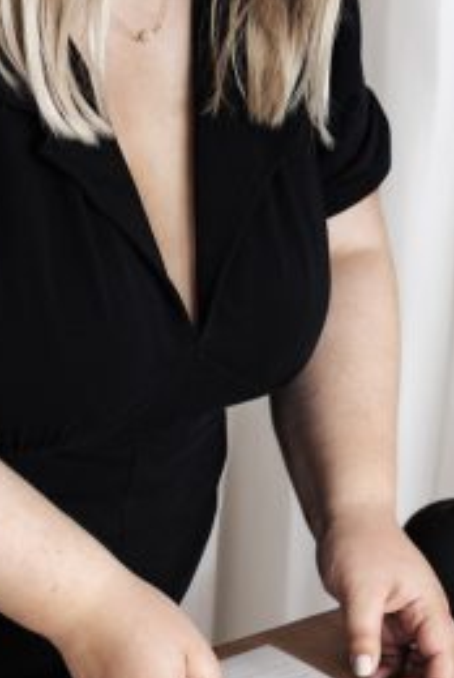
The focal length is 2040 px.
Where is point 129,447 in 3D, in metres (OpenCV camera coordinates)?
(-0.07, 0.08, 1.49)

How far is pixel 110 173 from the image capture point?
1.38 meters

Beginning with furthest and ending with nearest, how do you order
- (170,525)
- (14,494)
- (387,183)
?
1. (387,183)
2. (170,525)
3. (14,494)

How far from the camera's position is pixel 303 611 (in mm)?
2387

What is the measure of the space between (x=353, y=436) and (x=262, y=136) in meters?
0.25

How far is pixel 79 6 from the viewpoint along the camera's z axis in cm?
136

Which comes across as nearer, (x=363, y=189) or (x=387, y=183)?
(x=363, y=189)

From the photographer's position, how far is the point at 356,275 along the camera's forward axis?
65.5 inches

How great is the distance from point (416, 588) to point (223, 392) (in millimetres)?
197

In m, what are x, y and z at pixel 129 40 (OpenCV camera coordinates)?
(-0.07, -0.22, 1.49)

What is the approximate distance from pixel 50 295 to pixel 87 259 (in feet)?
0.12

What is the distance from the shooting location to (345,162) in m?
1.63

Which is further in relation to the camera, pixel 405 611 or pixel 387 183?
pixel 387 183

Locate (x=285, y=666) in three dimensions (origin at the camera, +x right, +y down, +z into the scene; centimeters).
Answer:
(4, 23, 148)

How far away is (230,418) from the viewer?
227cm

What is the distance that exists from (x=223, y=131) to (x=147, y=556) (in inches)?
13.0

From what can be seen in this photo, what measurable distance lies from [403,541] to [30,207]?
1.24ft

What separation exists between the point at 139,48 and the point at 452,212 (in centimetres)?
89

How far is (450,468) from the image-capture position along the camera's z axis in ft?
8.02

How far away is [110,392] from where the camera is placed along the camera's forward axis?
142 centimetres

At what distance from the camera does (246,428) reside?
2267 mm

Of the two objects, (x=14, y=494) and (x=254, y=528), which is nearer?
(x=14, y=494)

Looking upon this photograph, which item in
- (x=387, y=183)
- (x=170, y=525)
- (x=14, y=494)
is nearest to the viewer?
(x=14, y=494)
